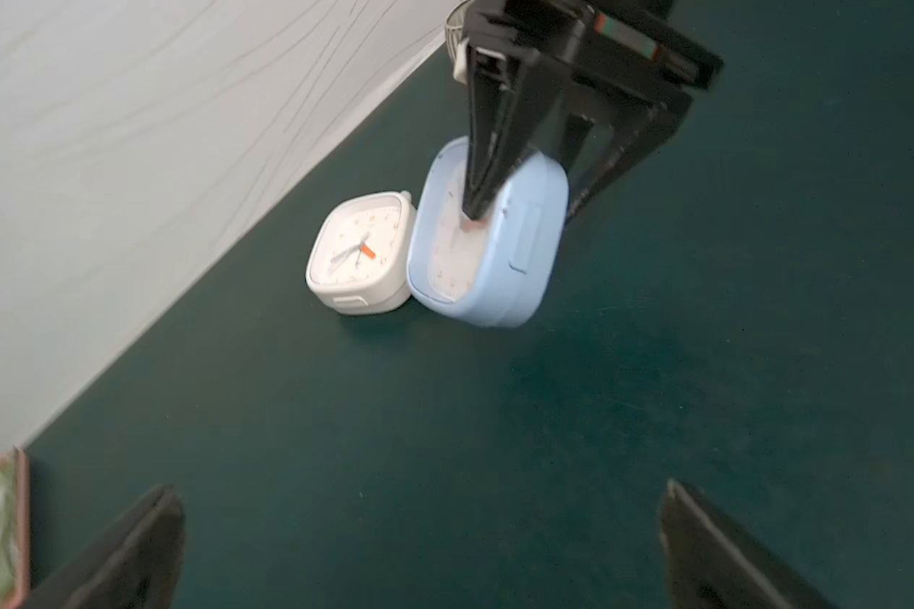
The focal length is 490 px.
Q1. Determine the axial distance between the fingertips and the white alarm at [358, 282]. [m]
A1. 0.248 meters

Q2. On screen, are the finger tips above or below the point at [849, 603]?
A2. above

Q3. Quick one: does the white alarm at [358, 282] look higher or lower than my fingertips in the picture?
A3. higher

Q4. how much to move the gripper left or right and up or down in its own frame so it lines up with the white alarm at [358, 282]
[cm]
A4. left by 4.8 centimeters; down by 9.9 centimeters

